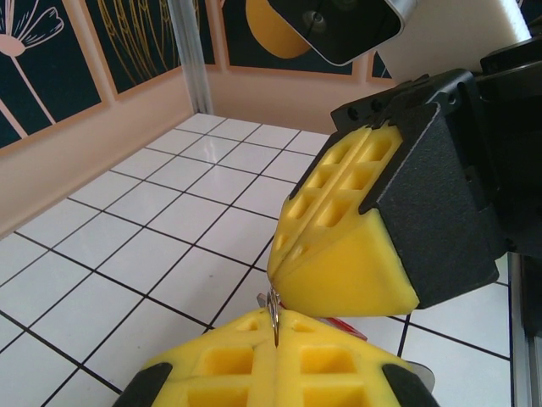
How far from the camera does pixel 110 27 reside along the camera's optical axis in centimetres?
65.8

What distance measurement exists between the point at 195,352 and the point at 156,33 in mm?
842

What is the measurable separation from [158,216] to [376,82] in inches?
19.79

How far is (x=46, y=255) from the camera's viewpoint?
49.8cm

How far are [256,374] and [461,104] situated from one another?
9.6 centimetres

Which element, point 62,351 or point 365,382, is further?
point 62,351

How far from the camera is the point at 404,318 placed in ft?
1.23

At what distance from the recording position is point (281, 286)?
3.96 inches

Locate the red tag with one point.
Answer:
[342, 327]

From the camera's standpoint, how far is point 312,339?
74mm

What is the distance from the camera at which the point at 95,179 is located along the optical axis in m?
0.66

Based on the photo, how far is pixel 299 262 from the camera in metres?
0.10

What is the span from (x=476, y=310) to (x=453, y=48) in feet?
1.17

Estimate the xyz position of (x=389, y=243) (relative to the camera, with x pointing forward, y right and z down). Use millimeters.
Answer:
(89, 32, 10)

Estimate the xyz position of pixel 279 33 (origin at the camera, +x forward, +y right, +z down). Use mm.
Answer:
(726, 21, -374)

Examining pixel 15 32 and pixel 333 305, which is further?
pixel 15 32

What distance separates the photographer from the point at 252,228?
1.679 ft

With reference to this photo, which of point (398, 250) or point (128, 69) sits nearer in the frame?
point (398, 250)
